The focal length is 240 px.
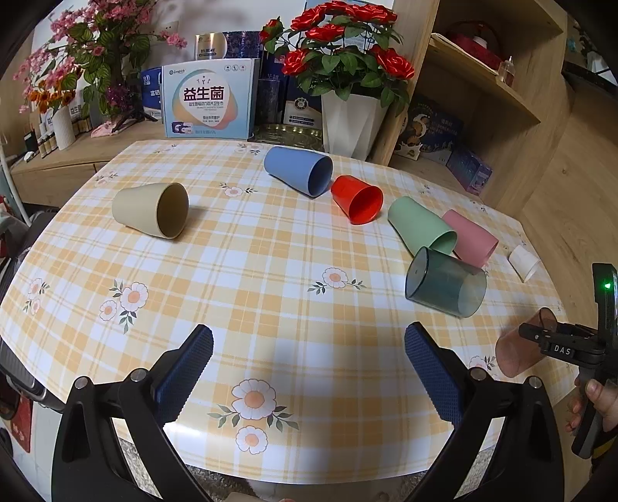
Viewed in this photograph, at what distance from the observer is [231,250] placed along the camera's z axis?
0.283m

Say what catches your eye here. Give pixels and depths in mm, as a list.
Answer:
- checked table (270, 270): 272 mm

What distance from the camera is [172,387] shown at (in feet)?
0.217

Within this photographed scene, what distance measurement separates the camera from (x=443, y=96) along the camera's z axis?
0.613m

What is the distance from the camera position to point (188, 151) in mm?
451

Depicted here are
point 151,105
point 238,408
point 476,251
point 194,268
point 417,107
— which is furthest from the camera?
point 151,105

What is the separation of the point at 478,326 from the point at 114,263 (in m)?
0.502

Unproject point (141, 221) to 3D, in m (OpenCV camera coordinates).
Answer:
(-0.202, -0.043, 0.236)

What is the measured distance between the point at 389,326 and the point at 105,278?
0.349m

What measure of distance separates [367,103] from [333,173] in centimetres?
18.2

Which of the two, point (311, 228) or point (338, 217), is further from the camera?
point (338, 217)

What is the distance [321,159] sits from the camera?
342 millimetres

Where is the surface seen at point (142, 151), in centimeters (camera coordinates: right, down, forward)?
(-40.5, -25.7, 43.6)

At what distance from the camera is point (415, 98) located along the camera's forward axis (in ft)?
1.827

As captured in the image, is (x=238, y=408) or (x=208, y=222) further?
(x=208, y=222)

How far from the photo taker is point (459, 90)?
58.0cm

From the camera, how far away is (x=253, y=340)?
21.4 cm

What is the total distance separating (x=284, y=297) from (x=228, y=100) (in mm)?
546
